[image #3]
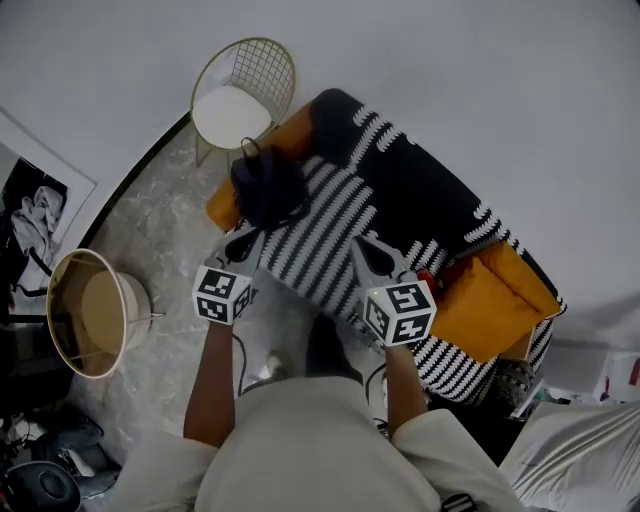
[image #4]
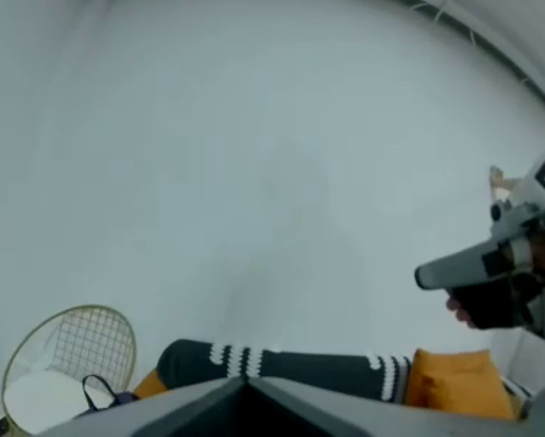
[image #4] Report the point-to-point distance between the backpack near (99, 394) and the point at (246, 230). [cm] 84.3
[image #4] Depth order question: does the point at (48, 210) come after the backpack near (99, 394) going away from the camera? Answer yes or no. Yes.
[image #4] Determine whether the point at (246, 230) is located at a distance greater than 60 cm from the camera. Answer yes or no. Yes.
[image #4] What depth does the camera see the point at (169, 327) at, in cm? 67.7
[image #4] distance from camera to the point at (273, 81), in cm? 91.9
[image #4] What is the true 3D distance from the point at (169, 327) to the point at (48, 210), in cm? 74.6
